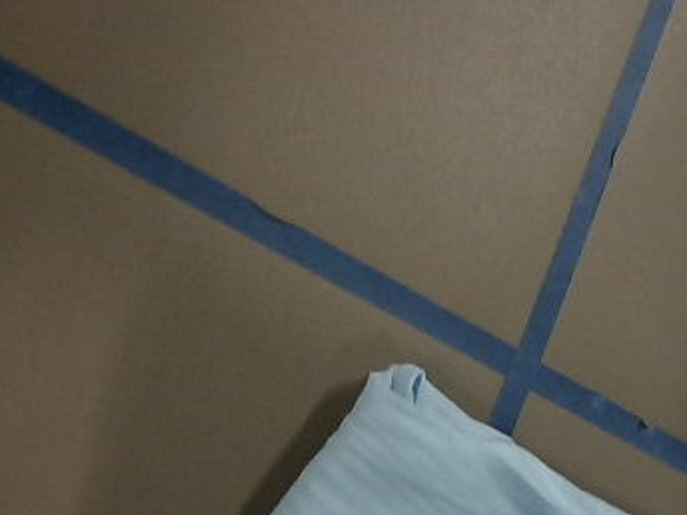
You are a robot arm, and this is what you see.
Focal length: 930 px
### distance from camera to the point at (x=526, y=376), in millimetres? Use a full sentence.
The depth of the point at (x=526, y=376) is 291 millimetres.

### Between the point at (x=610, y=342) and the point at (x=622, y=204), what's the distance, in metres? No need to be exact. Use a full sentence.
In the real scene, the point at (x=610, y=342) and the point at (x=622, y=204) are separated by 0.05 metres, point to point.

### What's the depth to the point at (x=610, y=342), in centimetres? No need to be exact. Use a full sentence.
In this image, the depth of the point at (x=610, y=342) is roughly 30 centimetres.

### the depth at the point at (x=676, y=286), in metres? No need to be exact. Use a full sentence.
The distance from the camera to the point at (x=676, y=286) is 0.31 metres.

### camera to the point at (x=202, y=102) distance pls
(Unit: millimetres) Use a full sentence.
Relative to the camera, the point at (x=202, y=102) sits at a depth of 263 millimetres.

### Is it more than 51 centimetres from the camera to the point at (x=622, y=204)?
No.

